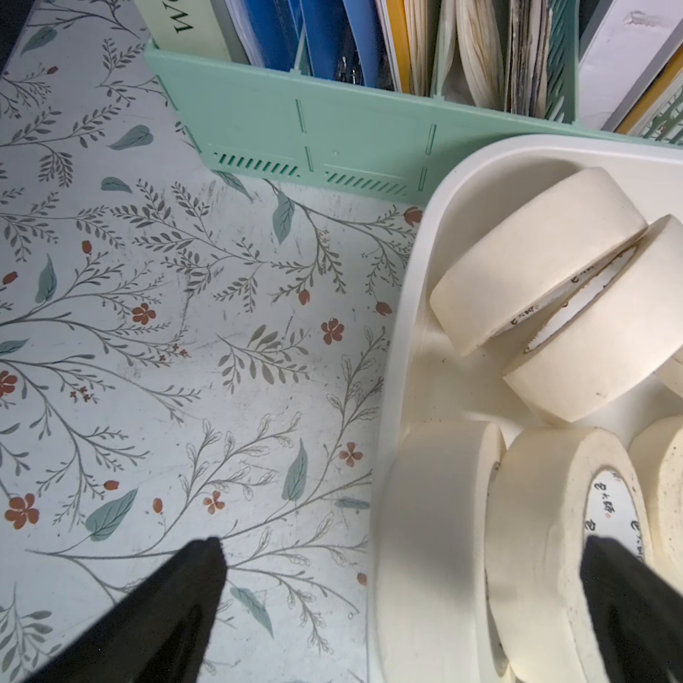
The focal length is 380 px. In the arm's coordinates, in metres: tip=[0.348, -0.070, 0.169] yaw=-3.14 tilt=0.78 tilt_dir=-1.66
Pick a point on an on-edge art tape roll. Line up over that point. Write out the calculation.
On-edge art tape roll: at (574, 226)
Spot straight below the gripper: (385, 528)
Gap right in the picture ≈ 0.080 m
Gap up in the picture ≈ 0.113 m
Picture right, in the arm's axes = (cos(yaw), sin(yaw)) = (cos(-3.14), sin(-3.14)) = (-1.000, -0.002)
Picture up, in the arm's axes = (-sin(yaw), cos(yaw)) = (0.002, -1.000)
Move = gap right * picture right + gap up * picture up = 0.080 * (-1.000, -0.002) + 0.113 * (0.002, -1.000) = (-0.080, -0.113) m
New position = tip + move = (0.348, -0.070) + (-0.080, -0.113) = (0.268, -0.183) m
Distance to move = sqrt((-0.080)^2 + (-0.113)^2) = 0.138 m
Lined up before moving (within 0.02 m)? 0.138 >= 0.02, so no
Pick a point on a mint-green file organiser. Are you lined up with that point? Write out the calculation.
Mint-green file organiser: at (293, 126)
Spot straight below the gripper: (385, 528)
Gap right in the picture ≈ -0.057 m
Gap up in the picture ≈ 0.210 m
Picture right, in the arm's axes = (cos(yaw), sin(yaw)) = (cos(-3.14), sin(-3.14)) = (-1.000, -0.002)
Picture up, in the arm's axes = (-sin(yaw), cos(yaw)) = (0.002, -1.000)
Move = gap right * picture right + gap up * picture up = -0.057 * (-1.000, -0.002) + 0.210 * (0.002, -1.000) = (0.057, -0.210) m
New position = tip + move = (0.348, -0.070) + (0.057, -0.210) = (0.405, -0.280) m
Distance to move = sqrt(0.057^2 + (-0.210)^2) = 0.218 m
Lined up (within 0.02 m)? 0.218 >= 0.02, so no
